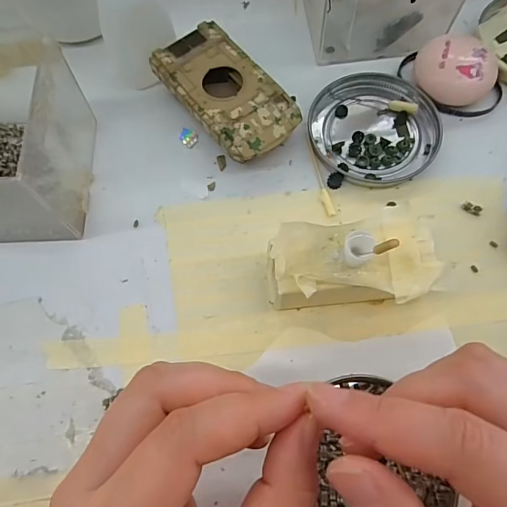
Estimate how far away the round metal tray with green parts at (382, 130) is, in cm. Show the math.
Edges: (307, 129), (442, 129)
Actual span ≈ 8.5 cm
Apparent span = 442 - 307 = 135 px
Focal length ≈ 420 px
Depth = focal length · actual span / apparent span = 420 · 8.5 / 135 = 26.4 cm
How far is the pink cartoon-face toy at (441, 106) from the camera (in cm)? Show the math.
Edges: (397, 69), (499, 102)
Actual span ≈ 6.7 cm
Apparent span = √((499 - 397)² + (102 - 69)²) = 107 px
Depth = focal length · actual span / apparent span = 420 · 6.7 / 107 = 26.3 cm
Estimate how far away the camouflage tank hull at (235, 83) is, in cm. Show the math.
Edges: (178, 39), (276, 147)
Actual span ≈ 9.2 cm
Apparent span = √((276 - 178)² + (147 - 39)²) = 146 px
Depth = focal length · actual span / apparent span = 420 · 9.2 / 146 = 26.5 cm
